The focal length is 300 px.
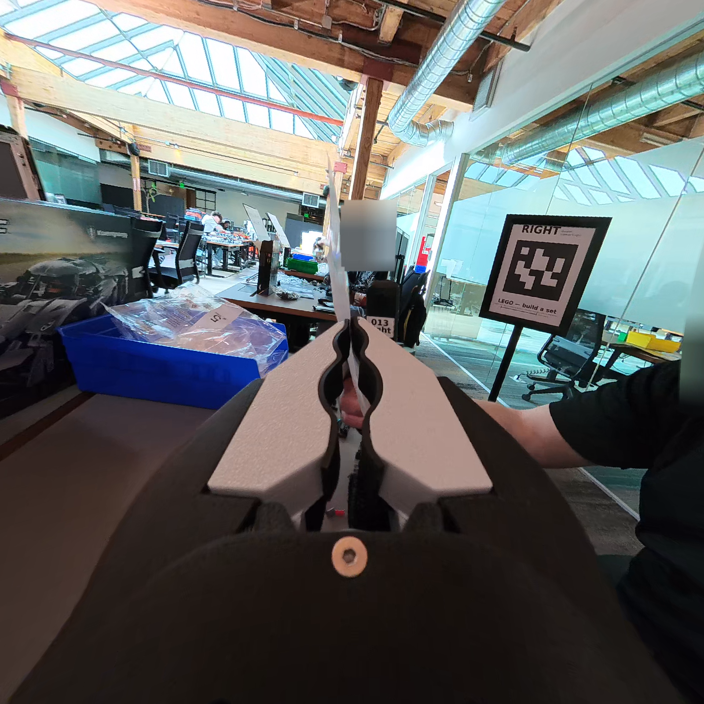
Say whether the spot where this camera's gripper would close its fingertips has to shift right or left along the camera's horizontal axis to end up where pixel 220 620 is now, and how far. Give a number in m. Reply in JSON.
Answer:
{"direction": "left", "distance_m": 0.019}

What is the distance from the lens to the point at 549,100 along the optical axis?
7.906 feet

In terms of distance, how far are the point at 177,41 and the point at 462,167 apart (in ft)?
15.49

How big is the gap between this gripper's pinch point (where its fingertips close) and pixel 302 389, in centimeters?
6.9

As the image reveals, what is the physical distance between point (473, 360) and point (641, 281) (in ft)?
6.98

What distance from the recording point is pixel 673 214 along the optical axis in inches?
60.85

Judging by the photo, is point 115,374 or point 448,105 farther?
point 448,105

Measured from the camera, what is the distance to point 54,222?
1.285 ft

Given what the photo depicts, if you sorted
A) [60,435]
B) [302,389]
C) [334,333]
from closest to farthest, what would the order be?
[302,389], [334,333], [60,435]

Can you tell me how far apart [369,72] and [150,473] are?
14.757 feet

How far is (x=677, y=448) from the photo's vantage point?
357 mm

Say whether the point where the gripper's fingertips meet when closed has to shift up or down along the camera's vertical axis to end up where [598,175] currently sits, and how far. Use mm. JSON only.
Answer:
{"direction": "up", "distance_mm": 1170}

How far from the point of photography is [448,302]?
4070mm

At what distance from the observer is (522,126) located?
2784mm

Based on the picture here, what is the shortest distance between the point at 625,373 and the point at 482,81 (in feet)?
11.79

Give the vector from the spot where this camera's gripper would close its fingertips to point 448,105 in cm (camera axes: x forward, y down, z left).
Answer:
(349.5, -302.9, -118.8)

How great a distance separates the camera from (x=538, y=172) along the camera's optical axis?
255.8cm

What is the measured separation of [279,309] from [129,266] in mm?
1095

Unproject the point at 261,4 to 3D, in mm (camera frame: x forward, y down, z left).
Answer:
(3023, -3556, 929)

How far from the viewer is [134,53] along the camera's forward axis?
460.6cm

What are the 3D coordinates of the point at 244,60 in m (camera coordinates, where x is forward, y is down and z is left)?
(4.684, -4.619, 1.706)

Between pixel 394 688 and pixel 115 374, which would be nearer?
pixel 394 688

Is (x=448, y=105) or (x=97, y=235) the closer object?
(x=97, y=235)

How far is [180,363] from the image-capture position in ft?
1.42

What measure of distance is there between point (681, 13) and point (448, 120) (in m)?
3.27

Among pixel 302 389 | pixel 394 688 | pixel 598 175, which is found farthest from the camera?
pixel 598 175

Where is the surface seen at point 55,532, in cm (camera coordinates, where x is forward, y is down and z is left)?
(25.9, 15.8, 26.0)
